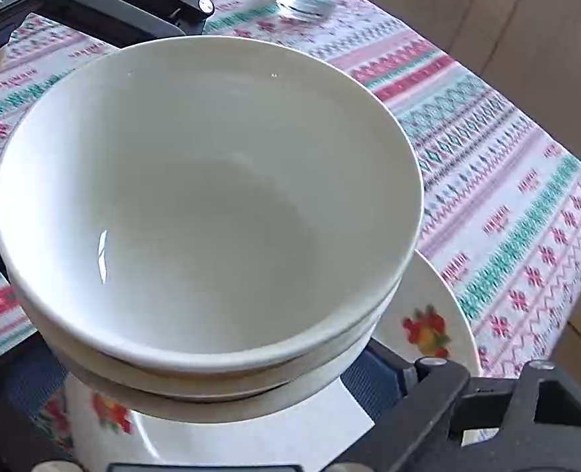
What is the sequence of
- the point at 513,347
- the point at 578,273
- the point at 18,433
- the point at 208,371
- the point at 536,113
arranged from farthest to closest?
the point at 536,113 → the point at 578,273 → the point at 513,347 → the point at 208,371 → the point at 18,433

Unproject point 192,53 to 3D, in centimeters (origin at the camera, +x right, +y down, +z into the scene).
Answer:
(-2.8, -5.5, 14.0)

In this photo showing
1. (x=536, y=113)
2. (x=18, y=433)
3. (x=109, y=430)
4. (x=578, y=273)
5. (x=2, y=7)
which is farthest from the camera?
(x=536, y=113)

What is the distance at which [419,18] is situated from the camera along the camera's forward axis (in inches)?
38.21

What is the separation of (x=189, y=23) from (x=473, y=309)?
0.232 m

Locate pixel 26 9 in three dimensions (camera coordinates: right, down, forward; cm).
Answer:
(-8.5, -7.6, 13.5)

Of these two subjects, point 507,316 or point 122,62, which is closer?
point 122,62

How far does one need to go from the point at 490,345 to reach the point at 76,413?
23.3 cm

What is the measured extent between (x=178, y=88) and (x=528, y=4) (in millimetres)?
898

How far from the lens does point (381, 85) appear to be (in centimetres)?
41.7

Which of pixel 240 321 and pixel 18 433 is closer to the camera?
pixel 18 433

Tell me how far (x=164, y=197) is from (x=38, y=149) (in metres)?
0.043

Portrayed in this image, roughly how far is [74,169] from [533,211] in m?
0.352

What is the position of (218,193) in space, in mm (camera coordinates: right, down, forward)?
(-22, -13, 149)

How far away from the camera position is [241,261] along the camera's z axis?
143 mm

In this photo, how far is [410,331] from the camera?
246mm

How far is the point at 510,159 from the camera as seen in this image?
39.9 cm

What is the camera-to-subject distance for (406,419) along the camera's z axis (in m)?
0.076

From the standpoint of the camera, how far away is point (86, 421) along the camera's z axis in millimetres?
179

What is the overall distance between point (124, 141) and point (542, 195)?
14.17 inches

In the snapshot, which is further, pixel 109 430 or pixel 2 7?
pixel 109 430

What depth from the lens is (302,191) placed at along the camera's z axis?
148 millimetres

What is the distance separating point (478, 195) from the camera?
362mm
